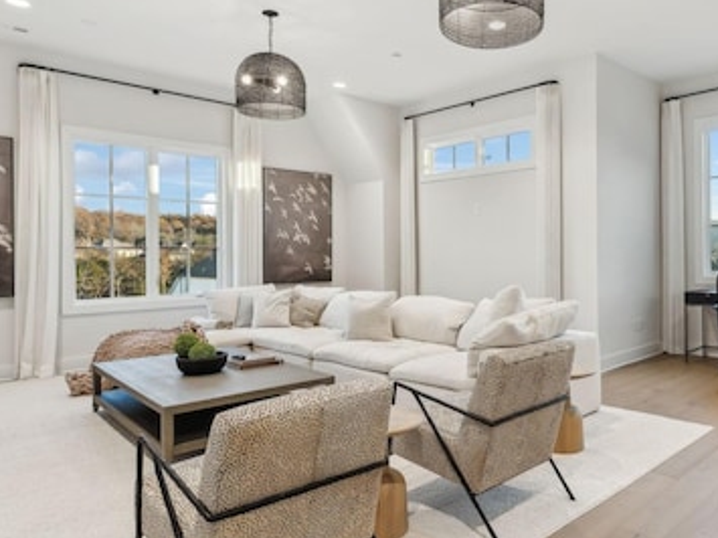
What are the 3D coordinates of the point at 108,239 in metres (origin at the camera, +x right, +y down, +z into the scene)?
(-2.55, -0.32, 6.67)

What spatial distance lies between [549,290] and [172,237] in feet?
14.0

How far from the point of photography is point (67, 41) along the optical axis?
593cm

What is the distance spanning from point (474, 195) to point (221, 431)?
5537mm

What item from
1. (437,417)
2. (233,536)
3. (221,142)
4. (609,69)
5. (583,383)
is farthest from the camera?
(221,142)

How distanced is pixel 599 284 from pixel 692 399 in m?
1.48

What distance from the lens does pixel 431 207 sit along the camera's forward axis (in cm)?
731

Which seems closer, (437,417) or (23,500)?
(437,417)

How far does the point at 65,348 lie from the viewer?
20.8 ft

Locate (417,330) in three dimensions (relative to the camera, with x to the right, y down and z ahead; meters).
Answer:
(0.52, 0.52, 4.80)

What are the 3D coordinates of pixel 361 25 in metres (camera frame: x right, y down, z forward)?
(0.05, -2.15, 5.10)

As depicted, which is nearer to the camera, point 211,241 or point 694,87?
point 694,87

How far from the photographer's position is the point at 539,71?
19.3 ft

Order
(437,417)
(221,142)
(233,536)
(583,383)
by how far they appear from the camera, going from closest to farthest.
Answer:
(233,536) < (437,417) < (583,383) < (221,142)

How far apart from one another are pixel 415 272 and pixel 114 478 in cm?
470

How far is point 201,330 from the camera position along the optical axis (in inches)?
220

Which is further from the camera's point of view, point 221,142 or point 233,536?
point 221,142

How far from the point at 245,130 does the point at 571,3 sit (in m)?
4.21

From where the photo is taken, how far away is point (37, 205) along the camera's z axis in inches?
241

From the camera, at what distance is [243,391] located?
345cm

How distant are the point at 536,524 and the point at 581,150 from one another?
404 cm

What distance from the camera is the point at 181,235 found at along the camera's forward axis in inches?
278

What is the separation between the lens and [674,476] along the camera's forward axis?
286 cm
